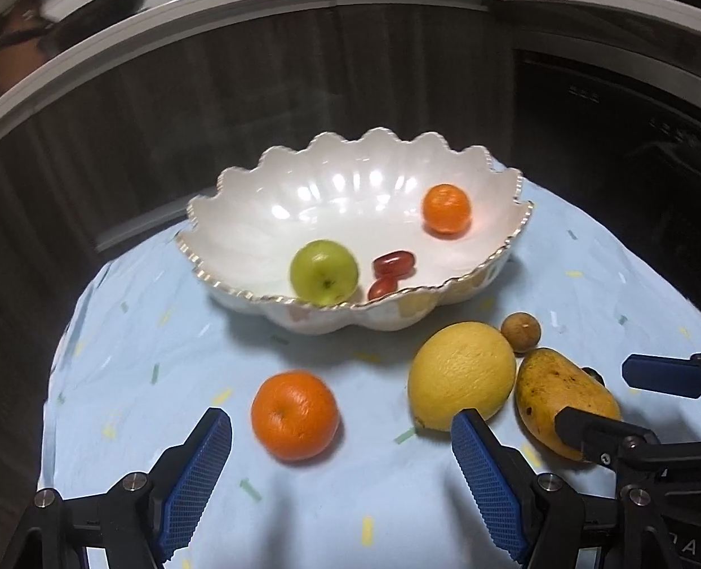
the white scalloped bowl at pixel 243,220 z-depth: 0.320 meters.
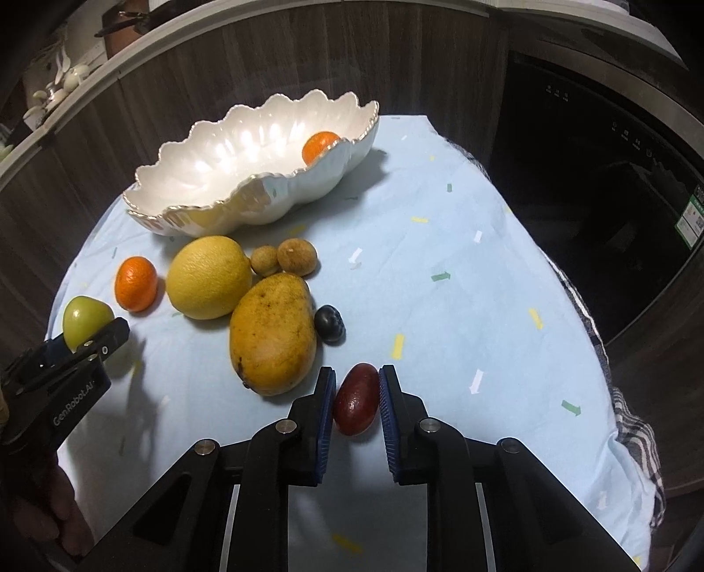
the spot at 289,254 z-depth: 0.173 meters.
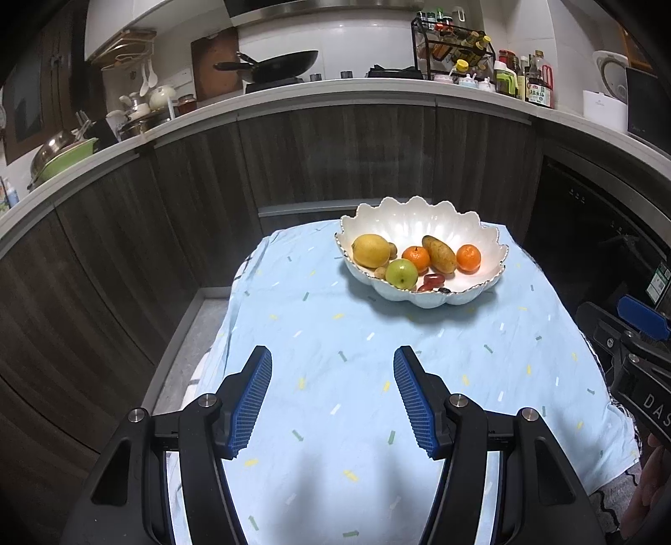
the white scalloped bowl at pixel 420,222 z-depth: 0.482 meters.
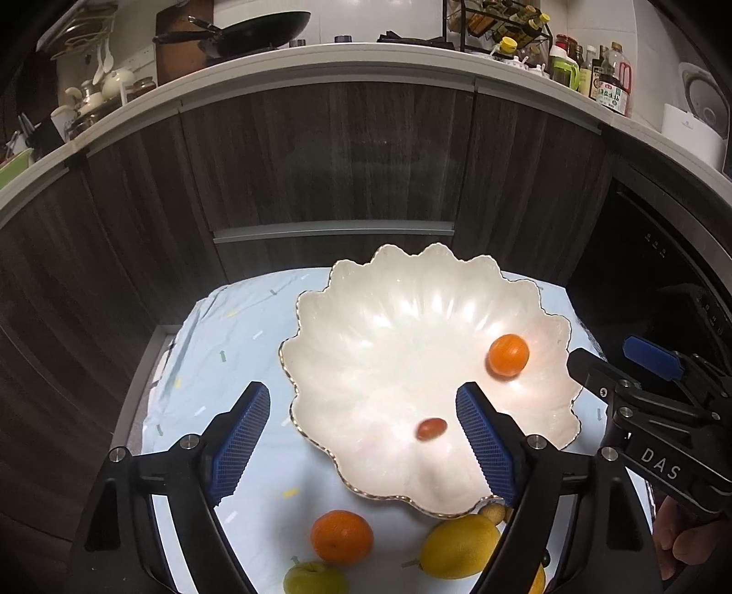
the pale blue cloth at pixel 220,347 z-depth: 0.297 meters.
